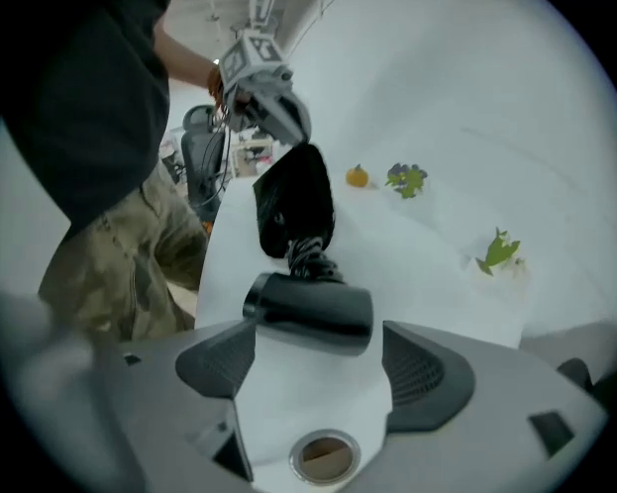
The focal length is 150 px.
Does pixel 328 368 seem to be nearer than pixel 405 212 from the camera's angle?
Yes

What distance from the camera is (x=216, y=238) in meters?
0.287

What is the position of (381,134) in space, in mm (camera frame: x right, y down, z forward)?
(295, -461, 484)

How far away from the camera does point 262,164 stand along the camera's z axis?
87.53 inches

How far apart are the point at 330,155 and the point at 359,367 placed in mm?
1089

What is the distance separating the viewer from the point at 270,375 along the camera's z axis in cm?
12.8

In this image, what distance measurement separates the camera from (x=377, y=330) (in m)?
0.171

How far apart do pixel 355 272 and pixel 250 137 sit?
5.250 metres

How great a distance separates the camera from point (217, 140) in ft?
2.705

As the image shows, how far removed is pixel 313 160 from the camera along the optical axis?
7.56 inches

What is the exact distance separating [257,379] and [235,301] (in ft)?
0.347

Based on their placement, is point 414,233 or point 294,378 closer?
point 294,378

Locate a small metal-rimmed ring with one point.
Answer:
(325, 456)

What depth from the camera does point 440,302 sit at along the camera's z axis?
0.199 m

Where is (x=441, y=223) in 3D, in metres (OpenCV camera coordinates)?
(0.400, -0.072, 0.355)

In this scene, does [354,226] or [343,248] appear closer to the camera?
[343,248]

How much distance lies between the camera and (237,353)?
6.2 centimetres

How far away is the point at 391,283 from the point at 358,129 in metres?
0.754
